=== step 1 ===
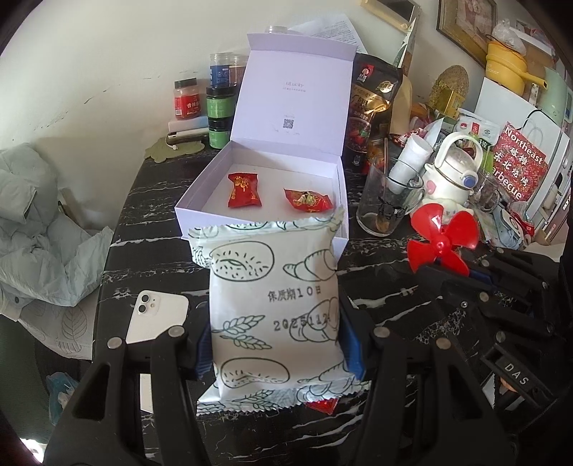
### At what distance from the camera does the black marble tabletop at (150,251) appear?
0.279 m

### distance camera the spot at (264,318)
0.077 m

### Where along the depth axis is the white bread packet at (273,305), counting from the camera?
0.079 m

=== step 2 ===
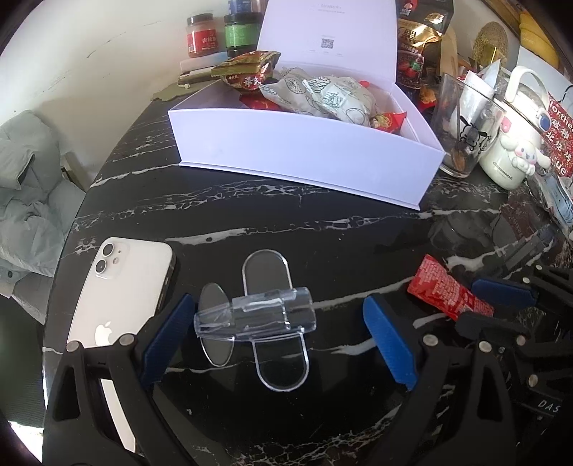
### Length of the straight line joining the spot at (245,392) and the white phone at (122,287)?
0.096 m

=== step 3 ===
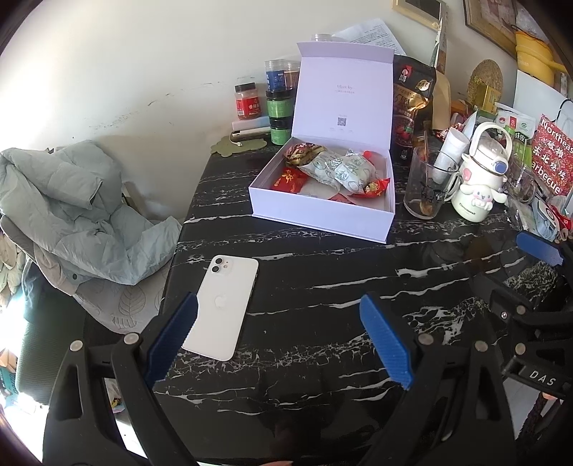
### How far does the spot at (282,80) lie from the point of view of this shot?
0.509 m

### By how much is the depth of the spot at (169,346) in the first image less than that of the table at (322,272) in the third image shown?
0.222 m

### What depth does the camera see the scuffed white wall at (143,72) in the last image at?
0.467 m

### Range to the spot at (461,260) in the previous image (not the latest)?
0.131 m

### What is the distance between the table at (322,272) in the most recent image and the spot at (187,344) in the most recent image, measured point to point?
0.196 m

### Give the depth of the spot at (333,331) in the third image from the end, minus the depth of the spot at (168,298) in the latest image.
-0.194 m

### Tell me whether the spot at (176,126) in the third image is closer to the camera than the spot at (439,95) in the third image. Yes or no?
no

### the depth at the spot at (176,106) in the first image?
0.453 m

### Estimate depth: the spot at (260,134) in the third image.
0.609 m

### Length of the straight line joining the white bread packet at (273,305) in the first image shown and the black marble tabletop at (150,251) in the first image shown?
0.272 m

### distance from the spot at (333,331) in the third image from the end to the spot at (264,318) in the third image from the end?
0.028 m

